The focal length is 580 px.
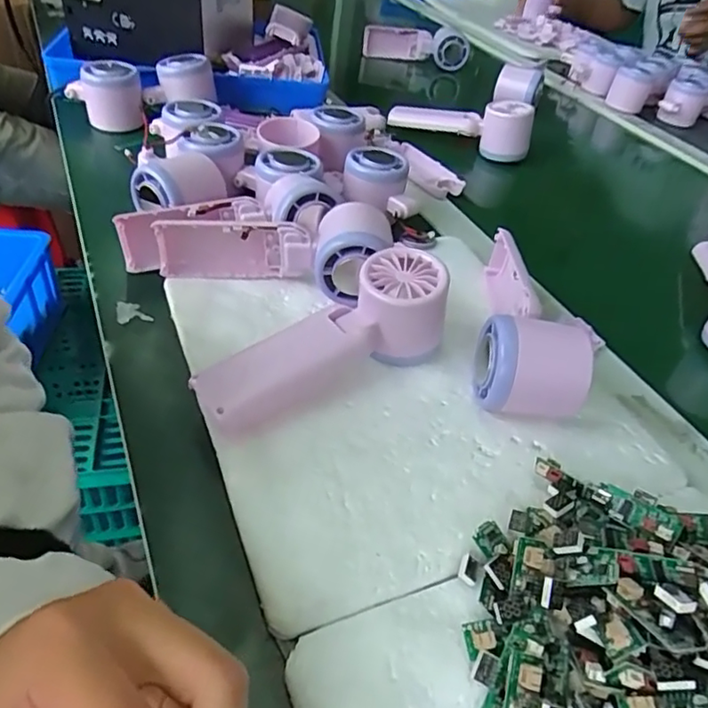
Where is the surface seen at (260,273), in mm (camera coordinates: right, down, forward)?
(-68, -59, 421)

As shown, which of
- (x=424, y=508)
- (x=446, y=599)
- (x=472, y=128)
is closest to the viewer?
(x=446, y=599)

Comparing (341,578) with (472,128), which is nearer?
(341,578)

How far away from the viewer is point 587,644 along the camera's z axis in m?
0.238

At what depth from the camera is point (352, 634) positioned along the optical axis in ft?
0.815

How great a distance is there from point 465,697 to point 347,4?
156.2cm

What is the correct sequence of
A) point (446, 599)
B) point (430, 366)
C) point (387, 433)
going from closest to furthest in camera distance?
point (446, 599)
point (387, 433)
point (430, 366)

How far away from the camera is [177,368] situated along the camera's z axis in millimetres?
706

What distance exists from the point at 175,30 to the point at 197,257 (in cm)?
36.0

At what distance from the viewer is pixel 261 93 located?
2.144 feet

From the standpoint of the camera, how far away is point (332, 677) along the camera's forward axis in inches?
9.21

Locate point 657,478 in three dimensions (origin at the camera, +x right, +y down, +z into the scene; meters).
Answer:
(0.172, 0.071, 0.327)

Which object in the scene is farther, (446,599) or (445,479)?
(445,479)

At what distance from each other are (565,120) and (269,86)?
1.871ft

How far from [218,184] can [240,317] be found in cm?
13.8

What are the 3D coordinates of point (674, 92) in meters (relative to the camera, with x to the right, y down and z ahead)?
(0.458, -0.374, 0.825)

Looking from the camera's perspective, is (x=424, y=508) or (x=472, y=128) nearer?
(x=424, y=508)

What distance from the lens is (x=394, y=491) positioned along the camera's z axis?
0.991 ft

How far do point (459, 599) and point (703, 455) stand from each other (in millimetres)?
201

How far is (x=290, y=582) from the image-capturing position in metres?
0.264

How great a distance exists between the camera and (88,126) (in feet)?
1.990

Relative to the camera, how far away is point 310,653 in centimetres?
24.2
